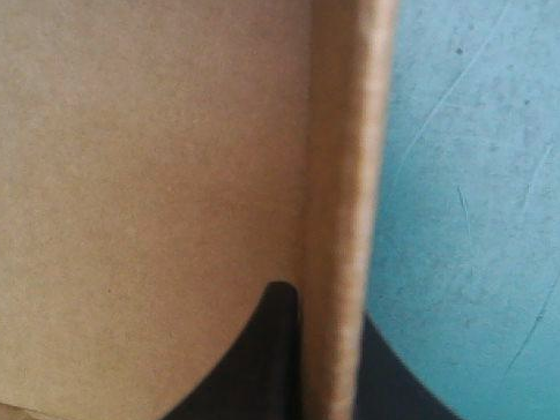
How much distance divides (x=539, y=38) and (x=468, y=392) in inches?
5.35

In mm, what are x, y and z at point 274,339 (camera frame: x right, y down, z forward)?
(-1, 21, 95)

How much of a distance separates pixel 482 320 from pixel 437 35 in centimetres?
10.9

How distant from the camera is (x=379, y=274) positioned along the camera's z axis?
220 mm

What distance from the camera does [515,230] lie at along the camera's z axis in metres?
0.211

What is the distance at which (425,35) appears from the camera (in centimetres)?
20.3

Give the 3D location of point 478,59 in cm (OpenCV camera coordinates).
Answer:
(7.2, -5.5, 20.2)

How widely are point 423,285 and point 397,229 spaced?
0.079ft

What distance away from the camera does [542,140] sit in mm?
204

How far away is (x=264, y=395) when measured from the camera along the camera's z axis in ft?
0.261

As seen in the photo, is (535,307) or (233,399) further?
(535,307)

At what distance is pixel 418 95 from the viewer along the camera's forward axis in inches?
8.15

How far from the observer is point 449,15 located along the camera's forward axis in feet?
0.660

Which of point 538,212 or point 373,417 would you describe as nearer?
point 373,417

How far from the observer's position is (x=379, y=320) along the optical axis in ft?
0.733

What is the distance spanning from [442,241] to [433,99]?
0.176 feet

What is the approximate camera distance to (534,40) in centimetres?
19.9

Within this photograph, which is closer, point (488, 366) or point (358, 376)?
point (358, 376)

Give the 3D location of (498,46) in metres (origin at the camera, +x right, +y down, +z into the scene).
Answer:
(0.079, -0.059, 0.201)

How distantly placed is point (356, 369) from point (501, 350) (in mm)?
155

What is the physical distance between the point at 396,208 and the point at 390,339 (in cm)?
5.2
